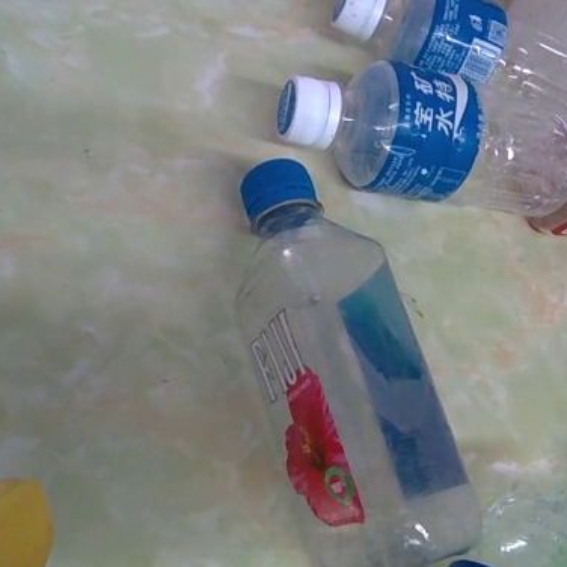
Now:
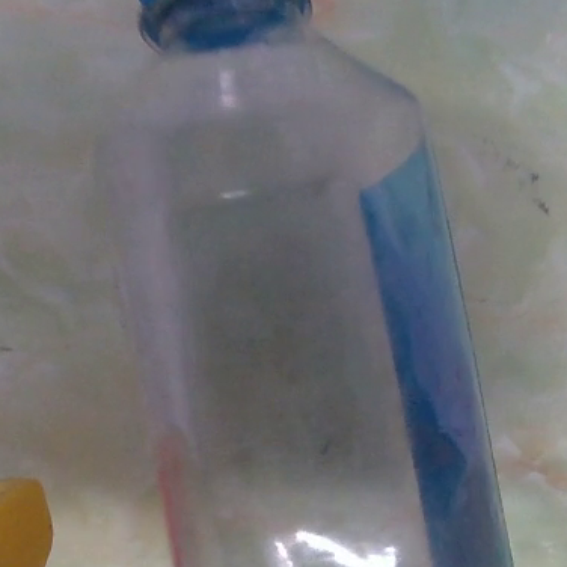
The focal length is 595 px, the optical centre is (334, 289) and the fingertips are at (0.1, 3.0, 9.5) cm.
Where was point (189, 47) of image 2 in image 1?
[273, 235]
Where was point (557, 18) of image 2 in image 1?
[410, 229]
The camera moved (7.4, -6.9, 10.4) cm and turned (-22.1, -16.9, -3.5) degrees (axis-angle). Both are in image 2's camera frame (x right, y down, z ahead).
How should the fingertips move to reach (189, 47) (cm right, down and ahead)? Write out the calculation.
Same point in image 1: (273, 235)
Lens distortion: small
With the camera's turn undone = (273, 235) rotated by (22.1, 16.9, 3.5) degrees = (468, -21)
Parallax in x = 468 - 189 = 279 px
Pixels from centre = 468 - 334 = 134 px
Depth = (focal length × move right - pixels from centre × move ahead) / parallax = (595 × 7.4 - 134 × 10.4) / 279 = (4403 - 1393.6) / 279 = 3009.4 / 279 = 10.8 cm
Right of the camera = (x - centre x) × depth / focal length = (189 - 334) × 10.8 / 595 = -2.6 cm
Down from the camera = (y - centre y) × depth / focal length = (47 - 289) × 10.8 / 595 = -4.4 cm
From the fingertips = (right, down, depth) - fingertips = (-2.6, -4.4, 10.8) - (0.1, 3.0, 9.5) = (-2.7, -7.4, 1.3) cm
Between the fingers? no
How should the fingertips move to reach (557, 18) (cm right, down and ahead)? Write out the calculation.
Same point in image 1: (410, 229)
Lens distortion: small
With the camera's turn undone = (410, 229) rotated by (22.1, 16.9, 3.5) degrees = (640, -34)
Parallax in x = 640 - 557 = 83 px
Pixels from centre = 640 - 334 = 306 px
Depth = (focal length × move right - pixels from centre × move ahead) / parallax = (595 × 7.4 - 306 × 10.4) / 83 = (4403 - 3182.4) / 83 = 1220.6 / 83 = 14.7 cm
Right of the camera = (x - centre x) × depth / focal length = (557 - 334) × 14.7 / 595 = 5.5 cm
Down from the camera = (y - centre y) × depth / focal length = (18 - 289) × 14.7 / 595 = -6.7 cm
From the fingertips = (right, down, depth) - fingertips = (5.5, -6.7, 14.7) - (0.1, 3.0, 9.5) = (5.4, -9.7, 5.2) cm
Between the fingers? no
